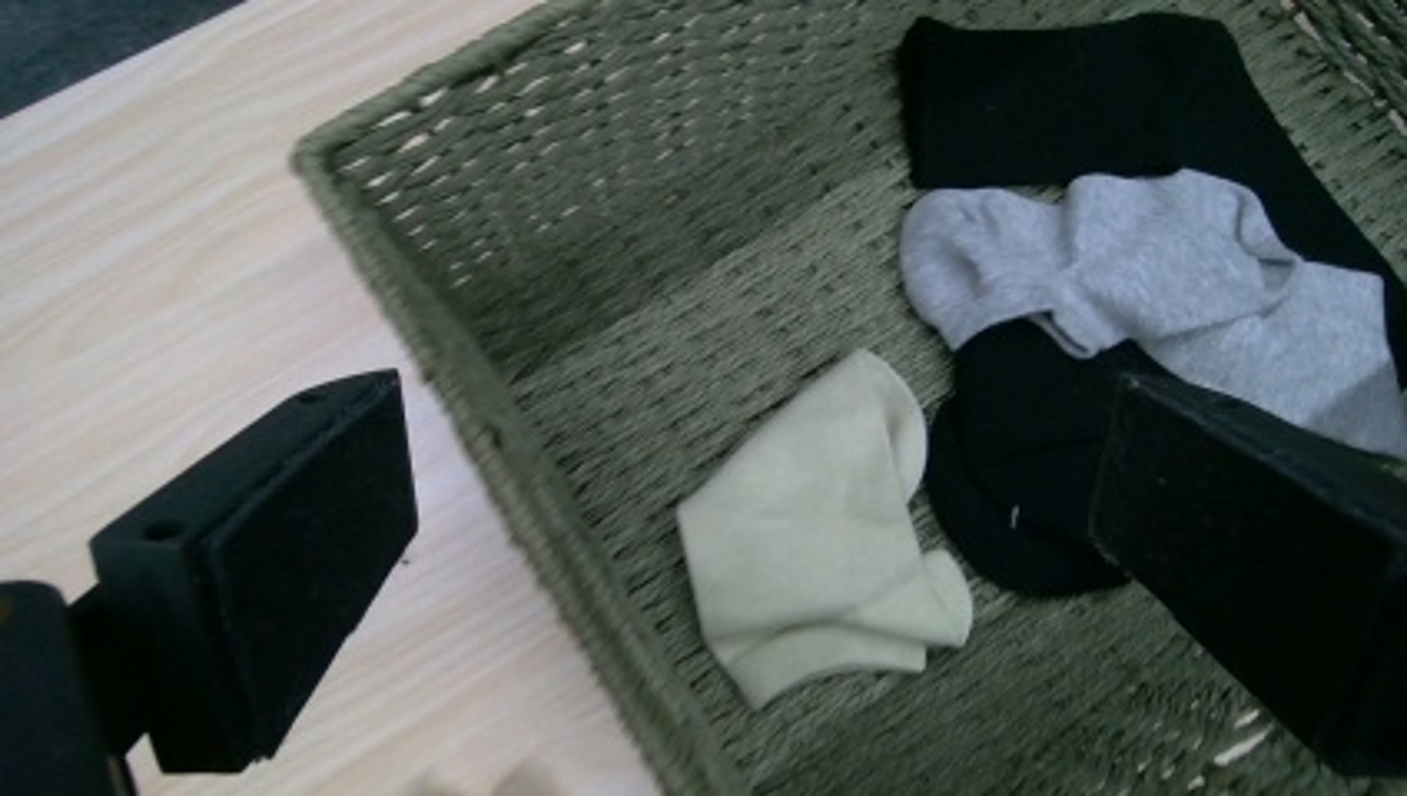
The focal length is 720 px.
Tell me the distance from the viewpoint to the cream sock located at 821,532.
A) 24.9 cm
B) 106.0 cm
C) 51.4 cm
A)
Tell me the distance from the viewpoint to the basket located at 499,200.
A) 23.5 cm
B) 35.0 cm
A)
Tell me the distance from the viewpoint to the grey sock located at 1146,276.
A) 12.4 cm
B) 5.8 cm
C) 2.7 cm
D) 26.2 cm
D)
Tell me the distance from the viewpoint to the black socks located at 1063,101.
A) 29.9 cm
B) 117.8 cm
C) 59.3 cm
A)
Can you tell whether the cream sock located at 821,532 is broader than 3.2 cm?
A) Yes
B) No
A)
